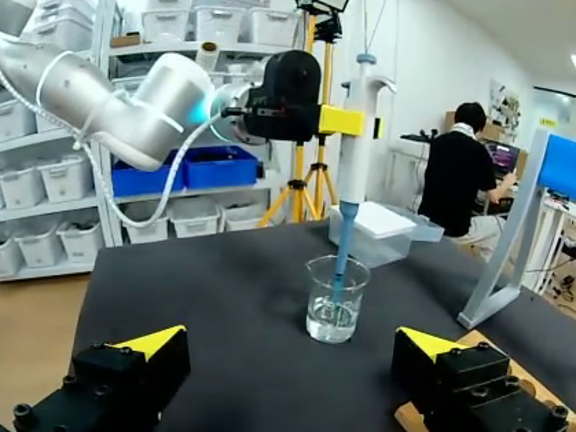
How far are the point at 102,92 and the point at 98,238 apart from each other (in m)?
1.50

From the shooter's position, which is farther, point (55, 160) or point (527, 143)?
point (527, 143)

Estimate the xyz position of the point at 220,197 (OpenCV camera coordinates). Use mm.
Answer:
(-498, -140, 2107)

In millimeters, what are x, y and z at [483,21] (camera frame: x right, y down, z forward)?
(2592, -2668, 2565)

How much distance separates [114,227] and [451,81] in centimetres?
363.4

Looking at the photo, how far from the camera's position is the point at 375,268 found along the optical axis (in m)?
0.46

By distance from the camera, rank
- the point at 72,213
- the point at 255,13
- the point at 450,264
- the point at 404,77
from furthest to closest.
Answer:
the point at 404,77, the point at 72,213, the point at 255,13, the point at 450,264

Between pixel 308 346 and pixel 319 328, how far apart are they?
0.03 metres

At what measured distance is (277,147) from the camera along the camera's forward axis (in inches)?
86.72

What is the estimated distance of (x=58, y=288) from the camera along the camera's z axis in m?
1.39

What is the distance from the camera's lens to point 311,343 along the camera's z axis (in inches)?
11.82

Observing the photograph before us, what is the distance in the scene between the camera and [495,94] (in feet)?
10.49

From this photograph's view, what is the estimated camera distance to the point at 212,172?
157.2cm

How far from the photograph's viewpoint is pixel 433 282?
0.41m

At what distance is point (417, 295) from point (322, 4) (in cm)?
161.4

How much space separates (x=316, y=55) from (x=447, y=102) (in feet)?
5.94

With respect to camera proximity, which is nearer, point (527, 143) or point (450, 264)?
point (450, 264)

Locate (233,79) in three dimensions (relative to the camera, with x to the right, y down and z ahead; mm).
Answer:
(-306, -761, 1466)

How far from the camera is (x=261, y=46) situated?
4.815 ft

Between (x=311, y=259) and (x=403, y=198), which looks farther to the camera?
(x=403, y=198)

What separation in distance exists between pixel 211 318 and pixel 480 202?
3262mm

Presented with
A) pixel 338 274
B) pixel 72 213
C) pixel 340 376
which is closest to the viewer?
pixel 340 376

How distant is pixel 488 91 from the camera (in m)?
3.11
